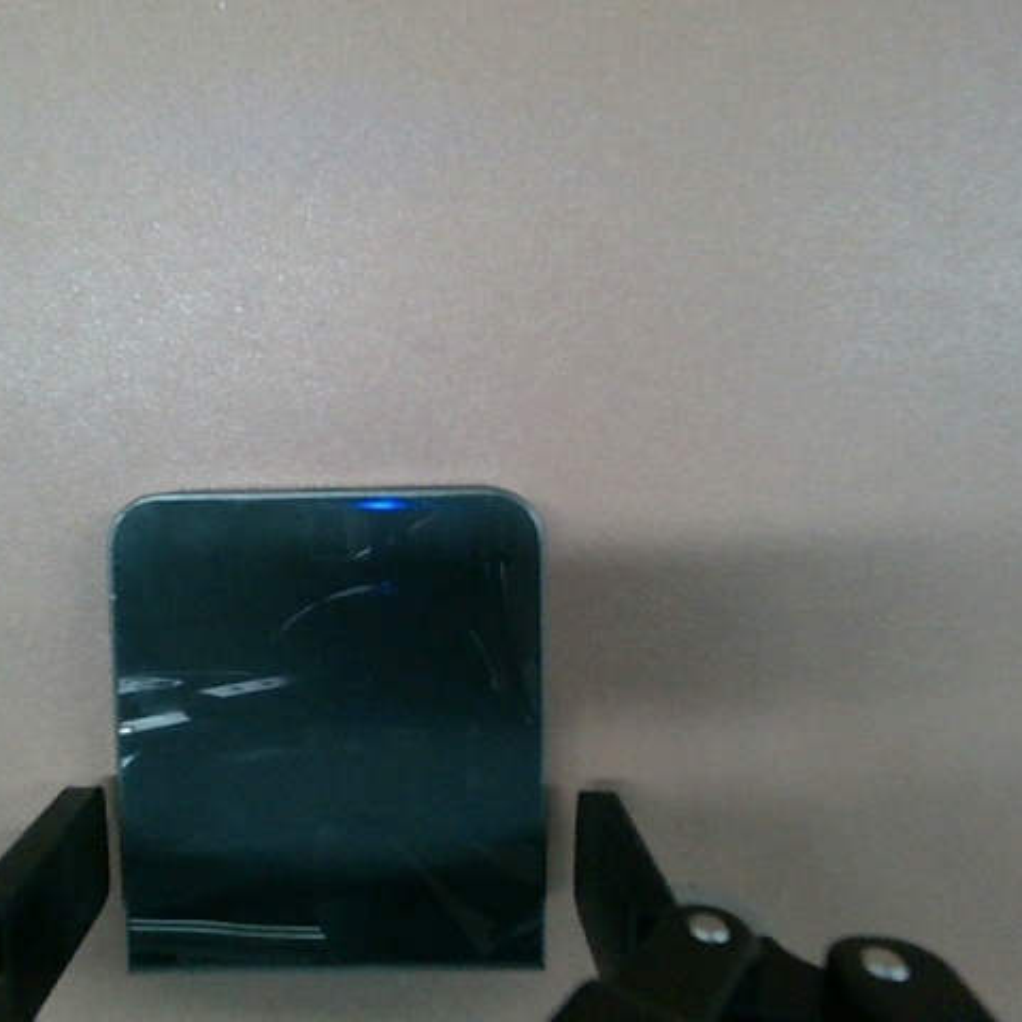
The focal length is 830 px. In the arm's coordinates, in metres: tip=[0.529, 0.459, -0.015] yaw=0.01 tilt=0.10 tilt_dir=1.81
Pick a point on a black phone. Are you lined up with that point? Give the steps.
Black phone: at (328, 724)
Where the gripper would land: (349, 814)
Error right in the picture ≈ -0.002 m
Error up in the picture ≈ 0.025 m
Picture right, in the arm's axes = (cos(yaw), sin(yaw)) = (cos(0.01), sin(0.01)) = (1.000, 0.010)
Picture up, in the arm's axes = (-sin(yaw), cos(yaw)) = (-0.010, 1.000)
Move = error right * picture right + error up * picture up = -0.002 * (1.000, 0.010) + 0.025 * (-0.010, 1.000) = (-0.002, 0.025) m
Goal = tip + move = (0.529, 0.459) + (-0.002, 0.025) = (0.527, 0.484) m
Length of the move = sqrt((-0.002)^2 + 0.025^2) = 0.025 m
Lined up (within 0.02 m)? 0.025 >= 0.02, so no
